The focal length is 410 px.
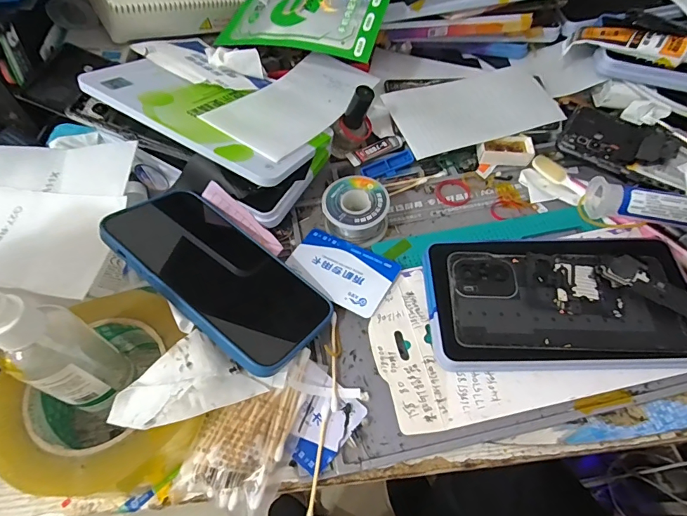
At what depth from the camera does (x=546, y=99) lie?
0.410 metres

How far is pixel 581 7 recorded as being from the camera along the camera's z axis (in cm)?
53.0

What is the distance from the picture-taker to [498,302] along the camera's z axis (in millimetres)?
299

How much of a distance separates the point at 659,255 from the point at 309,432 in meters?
0.290

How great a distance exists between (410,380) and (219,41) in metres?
0.375

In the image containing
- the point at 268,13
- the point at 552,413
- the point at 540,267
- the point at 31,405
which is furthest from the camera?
the point at 268,13

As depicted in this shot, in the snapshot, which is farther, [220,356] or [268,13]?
[268,13]

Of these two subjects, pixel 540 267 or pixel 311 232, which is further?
pixel 311 232

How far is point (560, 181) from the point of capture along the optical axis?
1.214ft

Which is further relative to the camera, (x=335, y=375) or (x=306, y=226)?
(x=306, y=226)

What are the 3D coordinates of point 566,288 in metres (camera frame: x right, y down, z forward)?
(0.163, 0.023, 0.300)

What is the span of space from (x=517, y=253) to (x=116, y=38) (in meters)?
0.418

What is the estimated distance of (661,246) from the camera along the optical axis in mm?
315

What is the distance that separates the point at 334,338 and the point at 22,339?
179 mm

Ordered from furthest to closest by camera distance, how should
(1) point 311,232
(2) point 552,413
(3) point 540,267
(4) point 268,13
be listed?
(4) point 268,13, (1) point 311,232, (3) point 540,267, (2) point 552,413

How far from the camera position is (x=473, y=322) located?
29.1cm

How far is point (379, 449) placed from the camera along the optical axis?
0.263 meters

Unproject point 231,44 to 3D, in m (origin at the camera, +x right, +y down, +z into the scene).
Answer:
(-0.111, -0.212, 0.409)

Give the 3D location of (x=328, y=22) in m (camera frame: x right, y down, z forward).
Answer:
(-0.013, -0.210, 0.369)

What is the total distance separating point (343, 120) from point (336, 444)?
265 mm

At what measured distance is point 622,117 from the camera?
1.318ft

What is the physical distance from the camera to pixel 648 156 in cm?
36.3

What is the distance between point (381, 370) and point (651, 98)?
1.211 feet
